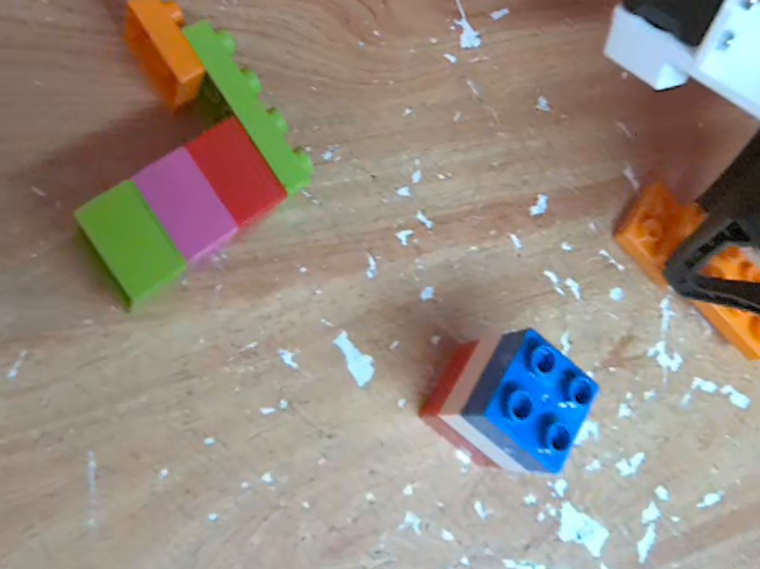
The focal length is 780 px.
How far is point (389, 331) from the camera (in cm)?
29.7
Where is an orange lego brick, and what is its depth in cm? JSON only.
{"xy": [172, 67], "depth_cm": 25.8}
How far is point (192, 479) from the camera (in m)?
0.258
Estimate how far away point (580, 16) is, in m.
0.372
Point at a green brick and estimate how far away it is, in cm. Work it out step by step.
Location: (119, 222)
Endpoints: (100, 195), (160, 289)
Span in pixels = √((160 − 100)² + (289 − 195)²) = 112 px
Physical span ≈ 3.2 cm
Depth = focal length × physical span / span in pixels = 780 × 3.2 / 112 = 22.3 cm
